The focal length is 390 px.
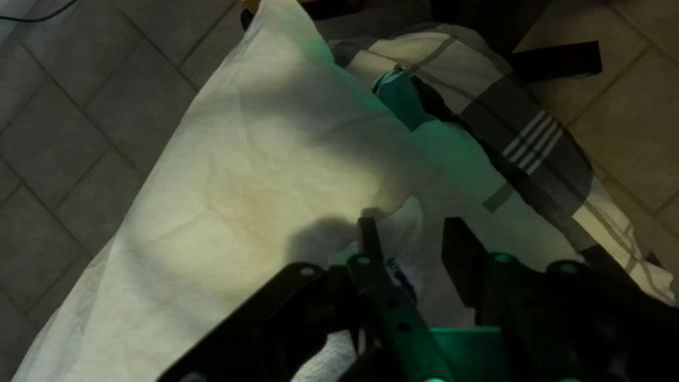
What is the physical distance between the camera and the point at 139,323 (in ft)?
0.63

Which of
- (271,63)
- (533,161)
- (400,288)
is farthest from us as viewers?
(533,161)

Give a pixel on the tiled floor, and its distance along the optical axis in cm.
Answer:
(69,159), 127.2 cm

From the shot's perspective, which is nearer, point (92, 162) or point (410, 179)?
point (410, 179)

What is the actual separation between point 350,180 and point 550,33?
1009mm

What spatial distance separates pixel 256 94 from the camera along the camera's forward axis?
18.7 cm

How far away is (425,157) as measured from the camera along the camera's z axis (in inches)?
7.86

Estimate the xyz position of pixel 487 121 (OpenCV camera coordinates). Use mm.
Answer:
(156, -77, 416)

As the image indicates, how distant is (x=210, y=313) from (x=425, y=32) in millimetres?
445

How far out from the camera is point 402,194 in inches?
7.44

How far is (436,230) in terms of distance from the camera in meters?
0.19

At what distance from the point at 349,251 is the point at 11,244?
5.271 feet

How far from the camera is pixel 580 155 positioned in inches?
17.87

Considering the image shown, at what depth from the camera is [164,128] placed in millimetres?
1213

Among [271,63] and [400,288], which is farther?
[271,63]

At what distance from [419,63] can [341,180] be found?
0.32 metres

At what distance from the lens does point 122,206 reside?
124.8 cm

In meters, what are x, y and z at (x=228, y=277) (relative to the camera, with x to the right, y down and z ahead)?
(-0.053, 0.040, 0.184)
